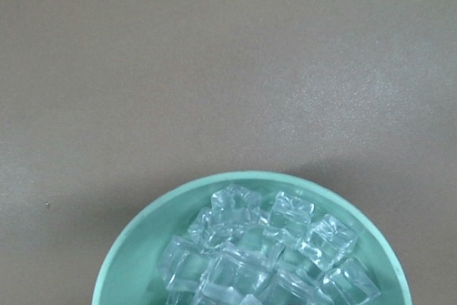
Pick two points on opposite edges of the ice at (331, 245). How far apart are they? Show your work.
Real span ≈ 2.1 cm
Opposite edges: (310, 227), (344, 256)
Apparent span = √((344 − 310)² + (256 − 227)²) = 45 px
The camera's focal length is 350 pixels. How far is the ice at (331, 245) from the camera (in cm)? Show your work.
Distance = focal length × real span ÷ apparent span = 350 × 2.1 ÷ 45 = 16.3 cm
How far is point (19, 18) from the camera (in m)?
0.182
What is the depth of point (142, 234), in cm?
15.3
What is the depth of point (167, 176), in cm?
19.2
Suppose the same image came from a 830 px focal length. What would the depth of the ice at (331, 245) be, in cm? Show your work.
Distance = focal length × real span ÷ apparent span = 830 × 2.1 ÷ 45 = 38.7 cm
